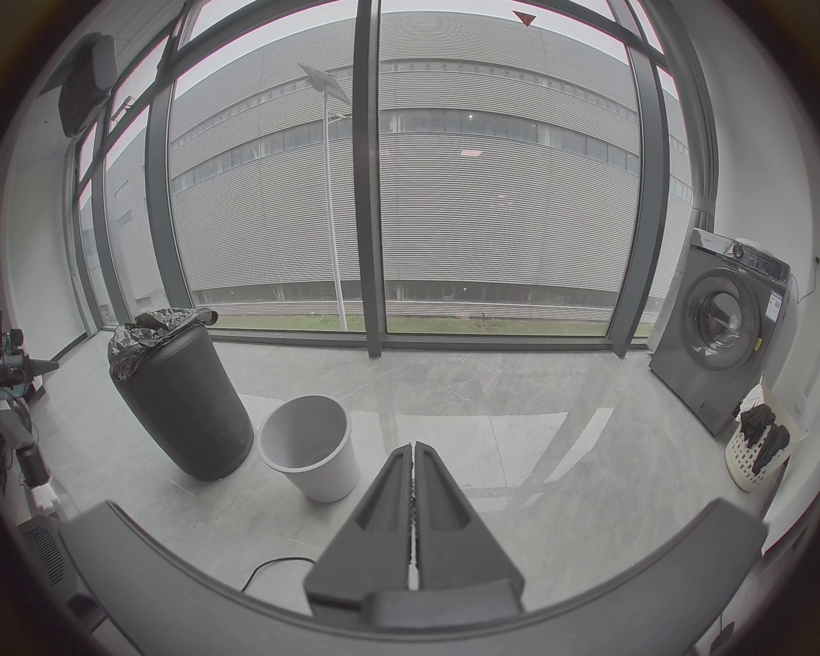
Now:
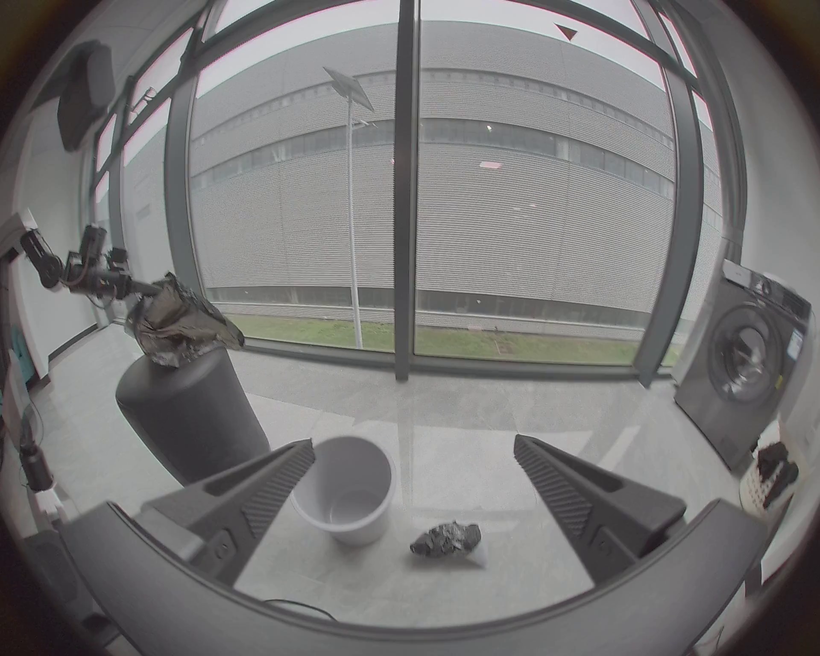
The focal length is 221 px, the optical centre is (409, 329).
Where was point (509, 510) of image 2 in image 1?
[473, 470]
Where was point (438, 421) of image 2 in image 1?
[407, 391]
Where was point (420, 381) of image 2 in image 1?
[392, 357]
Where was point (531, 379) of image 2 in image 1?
[500, 351]
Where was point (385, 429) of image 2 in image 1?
[356, 399]
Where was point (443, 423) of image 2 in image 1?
[412, 392]
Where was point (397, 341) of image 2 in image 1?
[367, 321]
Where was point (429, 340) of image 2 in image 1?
[399, 317]
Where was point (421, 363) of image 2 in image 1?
[393, 341]
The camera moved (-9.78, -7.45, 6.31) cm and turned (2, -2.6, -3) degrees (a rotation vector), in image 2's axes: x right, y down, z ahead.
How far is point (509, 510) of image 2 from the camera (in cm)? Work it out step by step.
In image 1: (473, 470)
Lens distortion: too large to triangulate
Depth by eye ~ 50.6 cm
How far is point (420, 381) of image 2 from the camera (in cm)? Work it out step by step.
In image 1: (392, 357)
Lens distortion: small
With the camera's turn undone = (392, 357) rotated by (-2, 2.6, 3) degrees = (400, 364)
Disparity in x = 400 - 420 = -20 px
Pixels from centre = 400 - 409 = -9 px
Depth = (focal length * move right - pixels from centre * move ahead) / disparity = (221 * (-9.78) - (-9) * 6.31) / (-20) = (-2161.38 - (-56.79)) / (-20) = -2104.59 / (-20) = 105.2 cm
